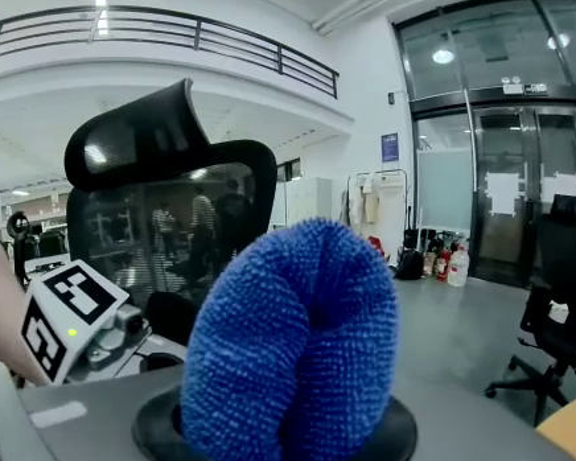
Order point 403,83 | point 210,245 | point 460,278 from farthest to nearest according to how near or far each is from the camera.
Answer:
point 403,83 → point 460,278 → point 210,245

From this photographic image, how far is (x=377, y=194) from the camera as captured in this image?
119.87 inches

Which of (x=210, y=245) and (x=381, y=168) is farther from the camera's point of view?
(x=381, y=168)

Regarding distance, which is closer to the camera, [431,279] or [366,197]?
[431,279]

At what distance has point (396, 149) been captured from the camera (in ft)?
9.279

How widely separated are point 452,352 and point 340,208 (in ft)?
9.957

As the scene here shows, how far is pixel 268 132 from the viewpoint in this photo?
13.128 feet

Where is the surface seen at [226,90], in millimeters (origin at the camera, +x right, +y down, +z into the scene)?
(-689, -1645, 2061)

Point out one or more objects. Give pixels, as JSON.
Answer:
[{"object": "folded blue microfibre cloth", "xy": [292, 348]}]

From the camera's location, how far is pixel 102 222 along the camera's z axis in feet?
1.110

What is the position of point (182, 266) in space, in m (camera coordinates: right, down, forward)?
(-0.178, 0.058, 0.309)

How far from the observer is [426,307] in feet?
5.586

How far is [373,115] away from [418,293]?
111.82 inches

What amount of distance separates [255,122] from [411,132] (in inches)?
99.63

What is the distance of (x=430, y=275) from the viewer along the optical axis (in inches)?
99.69

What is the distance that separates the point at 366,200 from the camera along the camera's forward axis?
2.984 meters

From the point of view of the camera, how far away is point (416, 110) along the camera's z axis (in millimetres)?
2689

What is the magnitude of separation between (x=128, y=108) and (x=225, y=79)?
234.1 cm
